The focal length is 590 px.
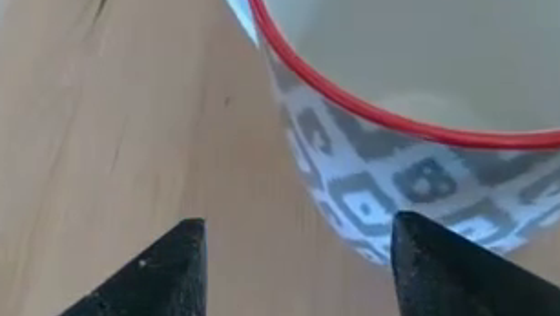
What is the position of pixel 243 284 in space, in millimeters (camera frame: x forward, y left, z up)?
(190, 12, -40)

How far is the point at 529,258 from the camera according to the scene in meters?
0.186

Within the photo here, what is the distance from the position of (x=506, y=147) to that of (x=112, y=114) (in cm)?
16.6

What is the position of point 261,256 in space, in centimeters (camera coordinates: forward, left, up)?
(19.3, 0.6, -3.2)

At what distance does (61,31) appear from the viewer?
247mm

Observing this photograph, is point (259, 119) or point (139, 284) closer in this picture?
point (139, 284)

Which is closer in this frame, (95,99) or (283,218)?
(283,218)

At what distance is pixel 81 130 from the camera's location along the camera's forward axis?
0.730ft

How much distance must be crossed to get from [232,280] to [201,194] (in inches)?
1.29

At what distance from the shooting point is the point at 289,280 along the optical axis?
0.189 metres

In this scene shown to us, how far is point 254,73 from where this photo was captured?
0.227 meters

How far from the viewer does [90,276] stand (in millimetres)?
195

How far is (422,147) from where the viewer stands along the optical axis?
3.73 inches

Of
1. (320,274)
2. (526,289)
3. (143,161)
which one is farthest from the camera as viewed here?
(143,161)

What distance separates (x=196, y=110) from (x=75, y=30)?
2.79 inches

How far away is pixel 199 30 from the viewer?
0.240 meters

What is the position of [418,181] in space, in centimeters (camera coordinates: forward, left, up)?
(10.6, -2.4, -0.4)

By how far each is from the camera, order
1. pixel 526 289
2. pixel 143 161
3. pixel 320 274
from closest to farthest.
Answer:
pixel 526 289 → pixel 320 274 → pixel 143 161

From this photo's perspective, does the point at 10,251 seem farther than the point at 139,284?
Yes

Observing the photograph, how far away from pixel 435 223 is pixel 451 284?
0.070ft

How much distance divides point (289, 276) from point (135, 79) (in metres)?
0.100

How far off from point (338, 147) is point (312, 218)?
0.299 feet

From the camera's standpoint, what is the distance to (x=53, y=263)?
0.198 m
